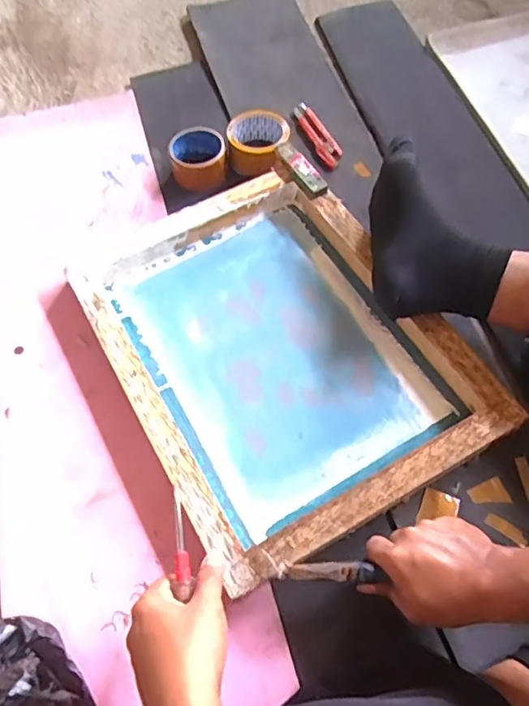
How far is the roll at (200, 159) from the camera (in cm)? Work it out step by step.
Opposite edges: (199, 126), (199, 192)
True size: about 10.1 cm
Apparent size = 192 - 126 = 66 px
Focal length: about 550 px
Distance = focal length * true size / apparent size = 550 * 10.1 / 66 = 84.2 cm
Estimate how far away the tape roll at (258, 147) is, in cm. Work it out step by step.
Opposite edges: (256, 109), (256, 176)
True size: about 10.4 cm
Apparent size = 176 - 109 = 67 px
Distance = focal length * true size / apparent size = 550 * 10.4 / 67 = 85.4 cm
